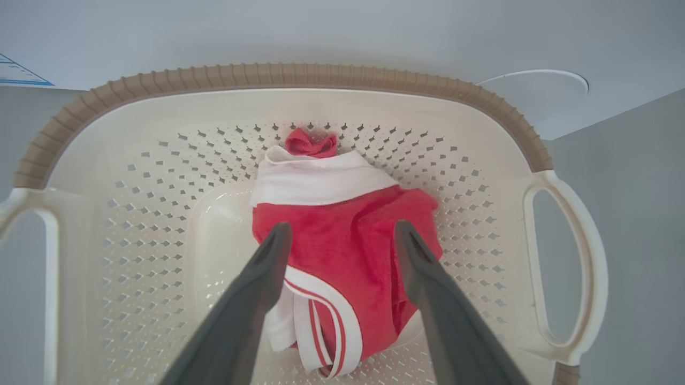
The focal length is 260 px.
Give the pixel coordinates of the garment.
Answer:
(343, 245)

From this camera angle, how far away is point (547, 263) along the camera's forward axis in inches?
13.59

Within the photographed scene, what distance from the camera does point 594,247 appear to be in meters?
0.11

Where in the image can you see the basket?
[160,213]

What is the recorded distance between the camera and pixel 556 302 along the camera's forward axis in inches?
13.40

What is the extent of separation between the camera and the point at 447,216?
0.648 ft

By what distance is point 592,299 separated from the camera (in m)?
0.11

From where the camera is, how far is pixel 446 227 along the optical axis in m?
0.20

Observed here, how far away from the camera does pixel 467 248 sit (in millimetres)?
183
